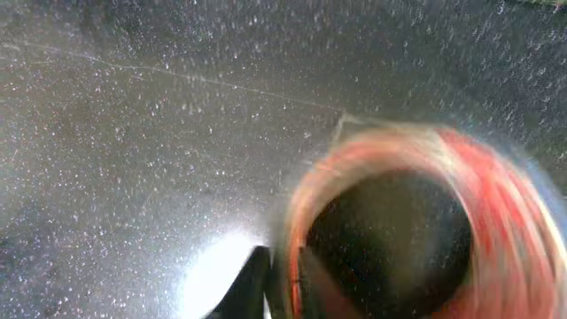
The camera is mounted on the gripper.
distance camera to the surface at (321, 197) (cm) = 14.0
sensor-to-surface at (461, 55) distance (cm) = 13.9
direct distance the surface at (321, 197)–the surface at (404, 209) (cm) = 3.8
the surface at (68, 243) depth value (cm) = 16.2
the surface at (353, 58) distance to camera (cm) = 14.8
